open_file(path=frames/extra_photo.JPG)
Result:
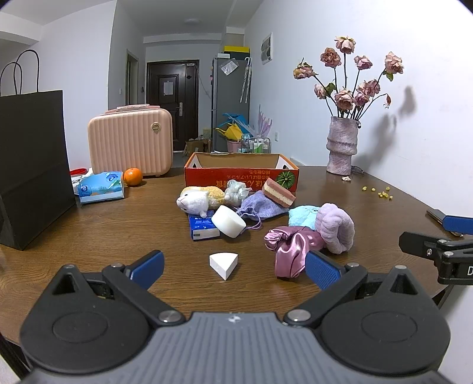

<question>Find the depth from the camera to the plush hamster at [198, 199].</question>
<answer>~417 millimeters</answer>
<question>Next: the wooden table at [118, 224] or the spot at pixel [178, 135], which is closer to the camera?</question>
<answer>the wooden table at [118, 224]</answer>
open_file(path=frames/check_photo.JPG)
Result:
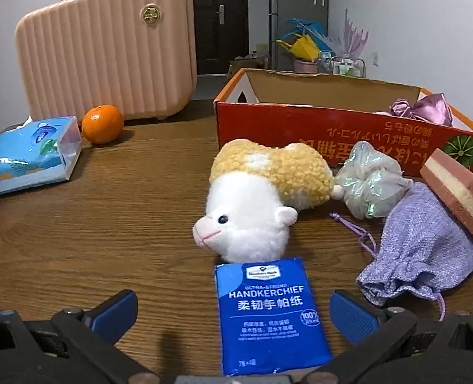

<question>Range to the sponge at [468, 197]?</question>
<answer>~170 millimeters</answer>
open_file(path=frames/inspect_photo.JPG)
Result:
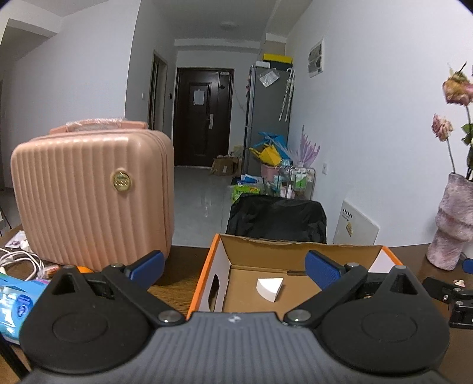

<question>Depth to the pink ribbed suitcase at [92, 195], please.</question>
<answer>~262 millimeters</answer>
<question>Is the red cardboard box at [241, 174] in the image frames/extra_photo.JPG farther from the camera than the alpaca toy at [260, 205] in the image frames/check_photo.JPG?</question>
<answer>yes</answer>
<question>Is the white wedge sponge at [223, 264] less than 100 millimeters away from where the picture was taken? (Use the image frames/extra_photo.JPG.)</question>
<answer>no</answer>
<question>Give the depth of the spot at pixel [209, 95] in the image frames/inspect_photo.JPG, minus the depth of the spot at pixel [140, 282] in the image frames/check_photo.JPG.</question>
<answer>3972 millimeters</answer>
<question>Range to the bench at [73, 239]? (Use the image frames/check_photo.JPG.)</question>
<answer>~241 millimeters</answer>
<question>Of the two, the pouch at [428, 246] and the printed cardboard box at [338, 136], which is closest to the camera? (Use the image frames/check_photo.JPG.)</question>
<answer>the pouch</answer>
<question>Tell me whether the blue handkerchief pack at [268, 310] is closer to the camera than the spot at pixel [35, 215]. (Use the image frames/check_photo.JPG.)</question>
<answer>yes</answer>
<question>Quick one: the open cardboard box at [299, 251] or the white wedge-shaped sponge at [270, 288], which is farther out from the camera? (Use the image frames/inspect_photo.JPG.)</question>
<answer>the open cardboard box</answer>
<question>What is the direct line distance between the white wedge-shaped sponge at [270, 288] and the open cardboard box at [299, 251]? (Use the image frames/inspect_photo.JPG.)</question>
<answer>~91 millimeters</answer>
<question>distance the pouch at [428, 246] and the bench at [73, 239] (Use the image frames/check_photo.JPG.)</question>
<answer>~280 millimeters</answer>
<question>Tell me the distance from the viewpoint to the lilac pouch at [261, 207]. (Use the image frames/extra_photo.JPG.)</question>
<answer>~484 millimeters</answer>
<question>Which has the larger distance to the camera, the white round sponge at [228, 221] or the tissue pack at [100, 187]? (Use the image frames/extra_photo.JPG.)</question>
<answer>the tissue pack</answer>
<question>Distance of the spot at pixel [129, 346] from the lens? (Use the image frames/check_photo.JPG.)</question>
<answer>~156 millimeters</answer>
